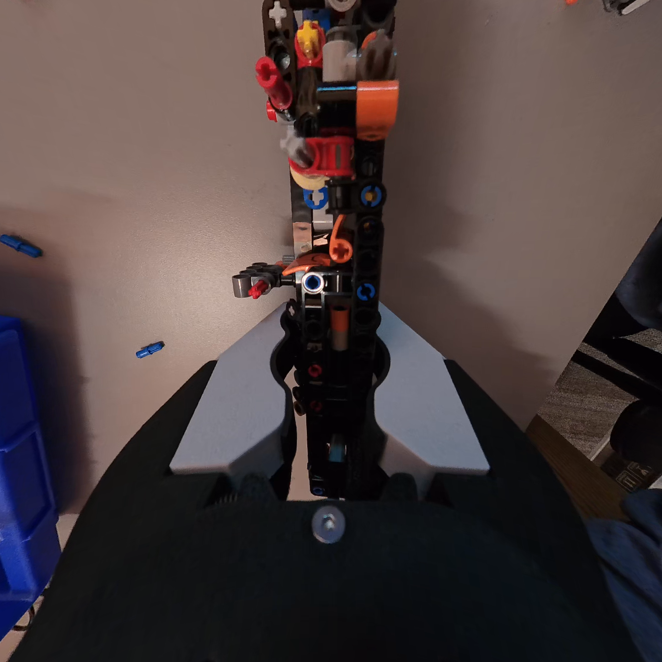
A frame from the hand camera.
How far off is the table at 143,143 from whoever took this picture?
It's about 5.6 inches away.
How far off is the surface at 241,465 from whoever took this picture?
It's about 2.5 inches away.
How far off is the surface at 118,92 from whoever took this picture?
It's about 5.2 inches away.
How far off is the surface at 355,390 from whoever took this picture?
It's about 4.0 inches away.
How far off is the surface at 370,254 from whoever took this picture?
It's about 3.3 inches away.
